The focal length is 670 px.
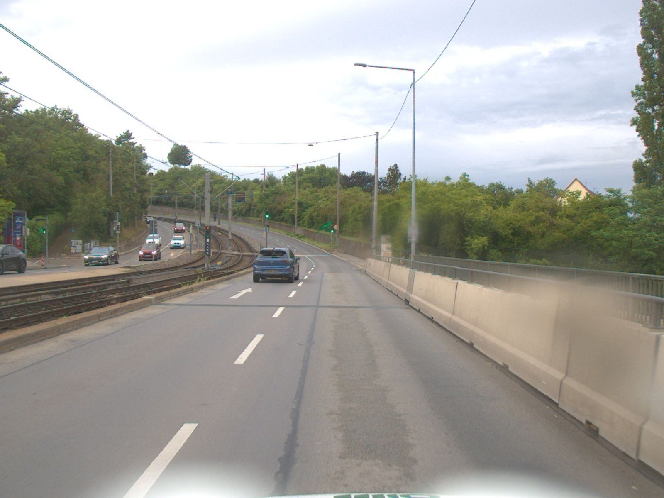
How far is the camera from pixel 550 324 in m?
7.38

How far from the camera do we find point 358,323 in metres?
13.4

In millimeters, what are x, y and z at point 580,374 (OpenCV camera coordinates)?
(2364, 1138, 6307)

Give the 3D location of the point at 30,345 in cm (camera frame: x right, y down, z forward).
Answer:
(-449, 137, 1011)

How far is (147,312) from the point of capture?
594 inches

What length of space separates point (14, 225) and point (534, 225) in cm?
3823

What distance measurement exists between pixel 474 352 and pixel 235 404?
14.0 feet

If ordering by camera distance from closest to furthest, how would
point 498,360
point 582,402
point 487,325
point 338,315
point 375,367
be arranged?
point 582,402, point 375,367, point 498,360, point 487,325, point 338,315

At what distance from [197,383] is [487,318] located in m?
4.73

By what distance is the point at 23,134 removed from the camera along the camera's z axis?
3066 inches

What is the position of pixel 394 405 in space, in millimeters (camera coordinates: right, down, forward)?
(606, 1432, 6424)

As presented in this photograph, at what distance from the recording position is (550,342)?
724 centimetres

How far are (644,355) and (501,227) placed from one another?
42.1m

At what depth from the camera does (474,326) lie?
10771 mm

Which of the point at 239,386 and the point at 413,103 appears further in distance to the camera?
the point at 413,103

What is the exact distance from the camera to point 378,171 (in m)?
60.4

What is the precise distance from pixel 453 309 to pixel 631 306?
11.5 feet

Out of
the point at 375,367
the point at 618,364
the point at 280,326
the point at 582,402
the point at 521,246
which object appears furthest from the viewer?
the point at 521,246

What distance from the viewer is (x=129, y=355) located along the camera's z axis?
934 cm

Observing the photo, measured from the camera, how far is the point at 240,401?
6.81 metres

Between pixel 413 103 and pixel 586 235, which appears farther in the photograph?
pixel 586 235

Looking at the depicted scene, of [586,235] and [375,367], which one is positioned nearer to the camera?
[375,367]

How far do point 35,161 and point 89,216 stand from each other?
371 inches
